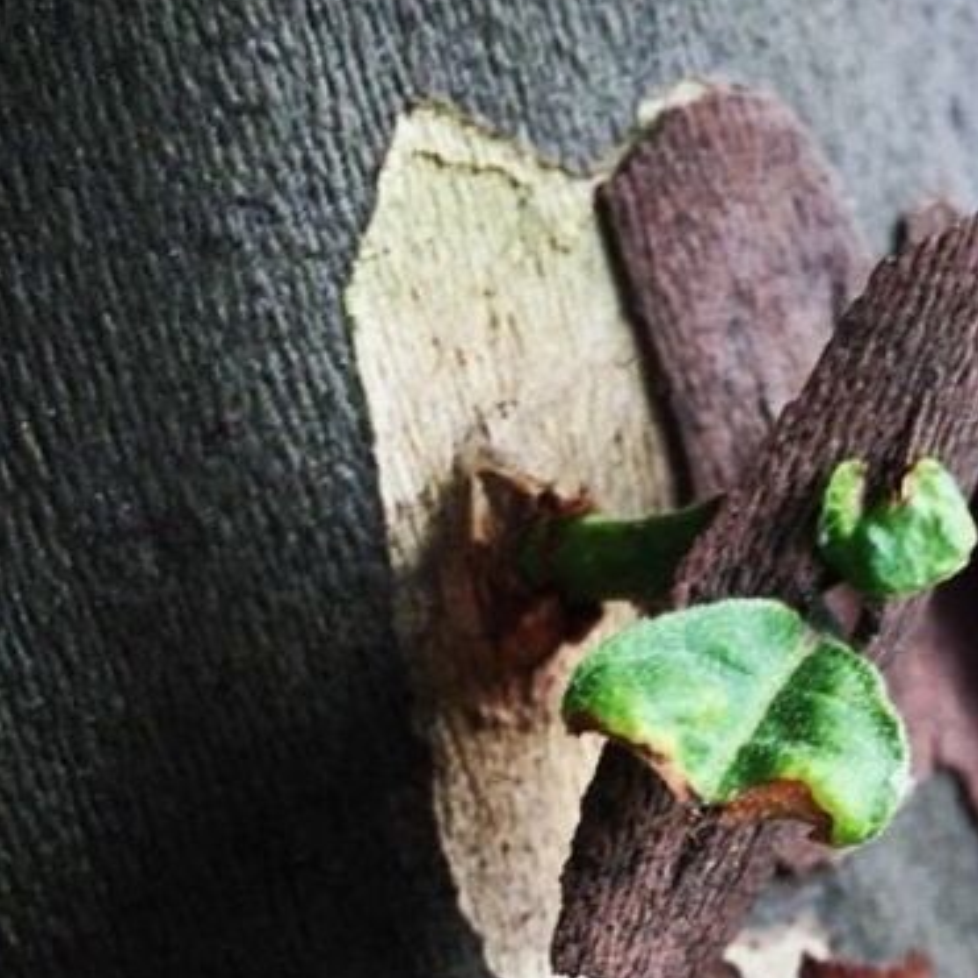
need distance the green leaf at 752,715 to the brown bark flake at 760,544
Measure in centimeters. 1.5 centimeters.
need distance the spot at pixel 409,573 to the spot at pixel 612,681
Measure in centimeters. 3.4 centimeters.
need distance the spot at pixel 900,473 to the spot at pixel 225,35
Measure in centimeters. 5.3 centimeters.
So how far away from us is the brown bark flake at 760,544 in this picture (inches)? 7.7 inches.
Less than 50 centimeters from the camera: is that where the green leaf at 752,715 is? Yes.
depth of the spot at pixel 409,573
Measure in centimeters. 21.0 centimeters.
